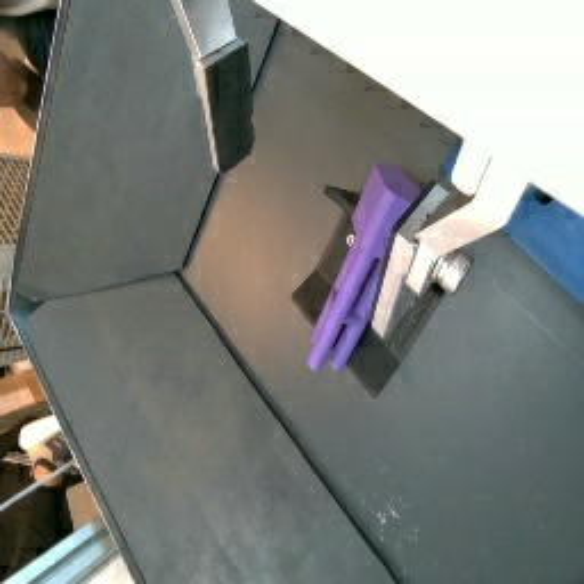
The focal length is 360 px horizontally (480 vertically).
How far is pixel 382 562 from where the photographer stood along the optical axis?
0.40 metres

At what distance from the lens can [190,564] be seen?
0.39 metres

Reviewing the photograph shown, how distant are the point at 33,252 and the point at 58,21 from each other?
23.0 cm

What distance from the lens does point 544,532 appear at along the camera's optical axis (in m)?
0.32

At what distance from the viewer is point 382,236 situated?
270mm

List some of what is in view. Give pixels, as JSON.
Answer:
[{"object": "fixture", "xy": [411, 320]}]

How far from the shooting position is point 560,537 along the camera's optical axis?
1.018ft

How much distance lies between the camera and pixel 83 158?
1.459ft

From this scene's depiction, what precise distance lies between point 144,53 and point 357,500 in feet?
1.50

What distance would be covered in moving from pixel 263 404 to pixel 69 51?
0.38 meters

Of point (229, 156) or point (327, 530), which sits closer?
point (229, 156)

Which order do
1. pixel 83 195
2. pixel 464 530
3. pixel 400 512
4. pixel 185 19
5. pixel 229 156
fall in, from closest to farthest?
pixel 185 19 → pixel 229 156 → pixel 464 530 → pixel 400 512 → pixel 83 195

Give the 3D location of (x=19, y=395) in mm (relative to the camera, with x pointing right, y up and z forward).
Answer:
(-1514, -444, 2007)

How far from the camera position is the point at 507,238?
313mm

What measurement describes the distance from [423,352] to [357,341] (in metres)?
0.07

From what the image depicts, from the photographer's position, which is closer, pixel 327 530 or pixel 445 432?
pixel 445 432

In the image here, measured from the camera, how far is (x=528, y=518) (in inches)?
12.65

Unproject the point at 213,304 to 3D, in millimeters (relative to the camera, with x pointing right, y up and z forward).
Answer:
(-101, -13, 502)
